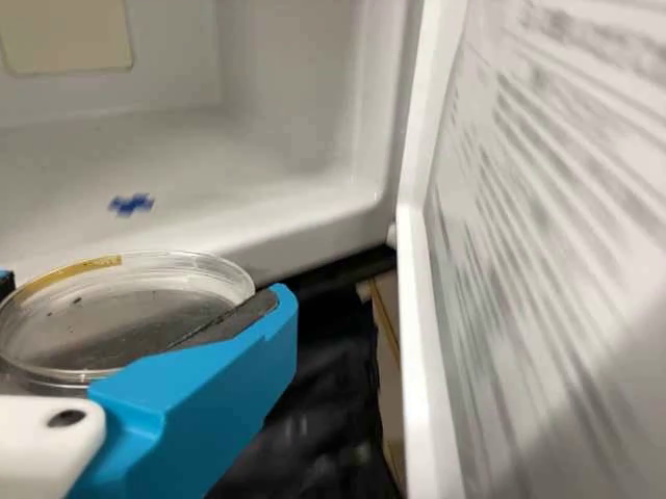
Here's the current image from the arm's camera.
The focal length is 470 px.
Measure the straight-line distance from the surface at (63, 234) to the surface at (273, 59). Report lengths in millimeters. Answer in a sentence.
The distance from the surface at (63, 234) to the surface at (273, 59) is 199mm.
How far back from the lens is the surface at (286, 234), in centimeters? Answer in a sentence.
The z-distance from the camera to the surface at (286, 234) is 27.3cm.
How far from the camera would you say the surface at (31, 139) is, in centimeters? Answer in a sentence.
From where the picture was taken, the surface at (31, 139) is about 35.8cm away.
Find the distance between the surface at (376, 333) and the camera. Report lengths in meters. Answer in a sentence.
The surface at (376, 333) is at a depth of 0.315m.
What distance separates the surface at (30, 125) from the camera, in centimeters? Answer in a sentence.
Relative to the camera, the surface at (30, 125) sits at a depth of 38.0cm.
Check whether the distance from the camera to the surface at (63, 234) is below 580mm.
yes
